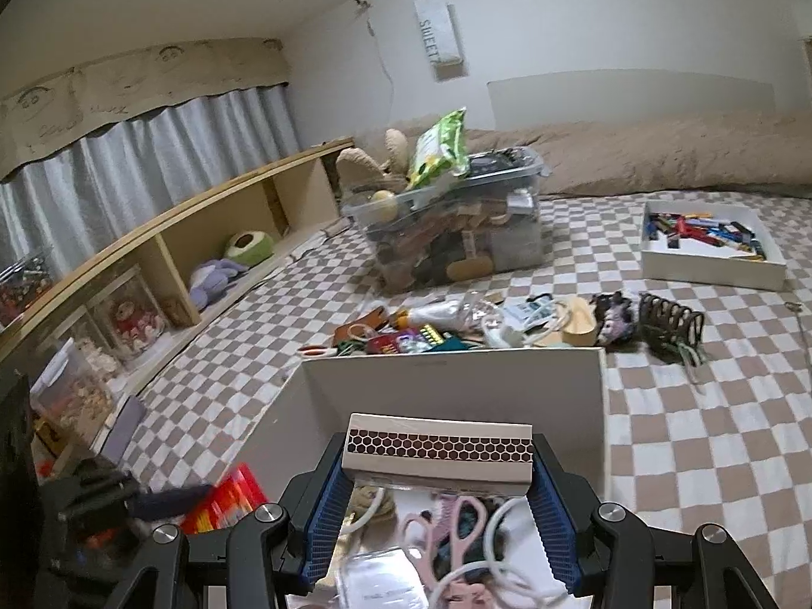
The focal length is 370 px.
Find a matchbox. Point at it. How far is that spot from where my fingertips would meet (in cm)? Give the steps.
Where the fingertips would meet: at (443, 449), depth ~ 12.9 cm
Matchbox: at (437, 455), depth ~ 10.6 cm
Forward = object depth - fingertip depth = 10.6 - 12.9 = -2.3 cm
Right of the fingertips ~ -0.2 cm
Down from the fingertips ~ -0.5 cm
Straight-line distance = sqrt(forward**2 + right**2 + down**2) = sqrt((-2.3)**2 + (-0.2)**2 + (-0.5)**2) = 2.4 cm
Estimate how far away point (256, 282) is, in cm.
93.2
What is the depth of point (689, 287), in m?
0.49
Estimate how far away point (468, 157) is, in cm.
63.6
